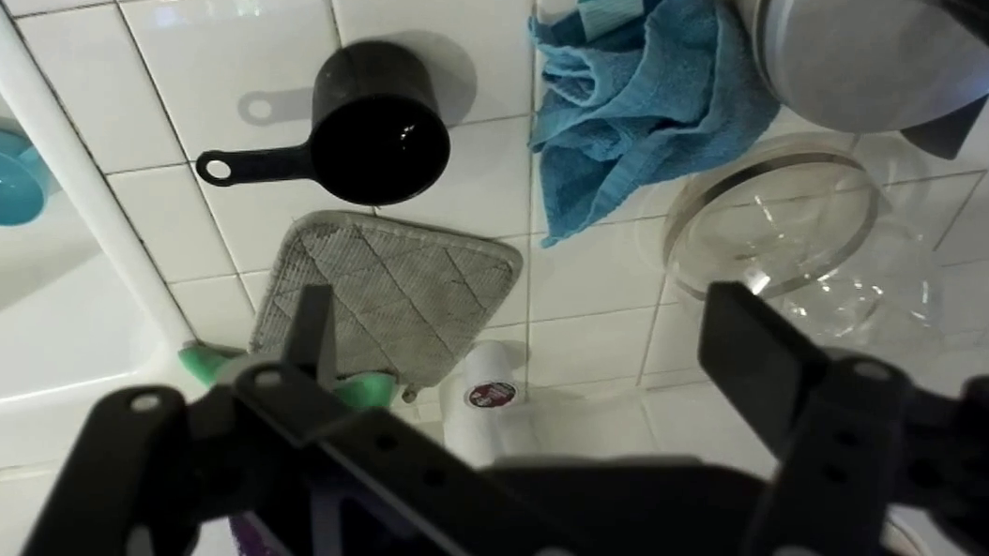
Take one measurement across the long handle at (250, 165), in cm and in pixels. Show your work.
Physical size ≈ 6.4 cm
Endpoints: (196, 169), (310, 162)
Size in the image = sqrt((310 - 196)^2 + (169 - 162)^2) = 114 px
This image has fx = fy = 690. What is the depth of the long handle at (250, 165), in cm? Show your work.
Distance from the camera = focal length * physical size / size in the image = 690 * 6.4 / 114 = 38.7 cm
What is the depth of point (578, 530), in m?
0.084
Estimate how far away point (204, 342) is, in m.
0.580
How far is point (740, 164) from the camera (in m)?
0.455
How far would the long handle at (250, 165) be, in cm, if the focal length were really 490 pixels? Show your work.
Distance from the camera = focal length * physical size / size in the image = 490 * 6.4 / 114 = 27.5 cm
